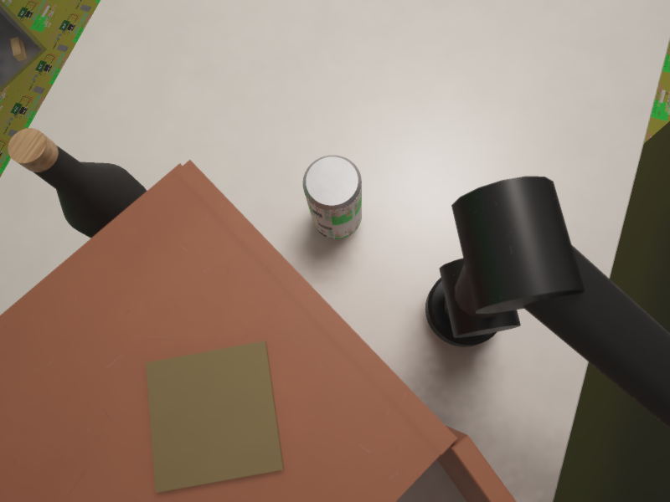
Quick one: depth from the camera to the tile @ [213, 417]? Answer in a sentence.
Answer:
The tile @ [213, 417] has a depth from the camera of 34.0 centimetres.
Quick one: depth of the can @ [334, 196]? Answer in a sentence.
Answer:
The can @ [334, 196] has a depth from the camera of 56.9 centimetres.
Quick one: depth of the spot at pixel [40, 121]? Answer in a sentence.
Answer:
The spot at pixel [40, 121] has a depth from the camera of 75.3 centimetres.
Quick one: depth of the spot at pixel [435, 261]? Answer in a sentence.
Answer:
The spot at pixel [435, 261] has a depth from the camera of 66.9 centimetres.
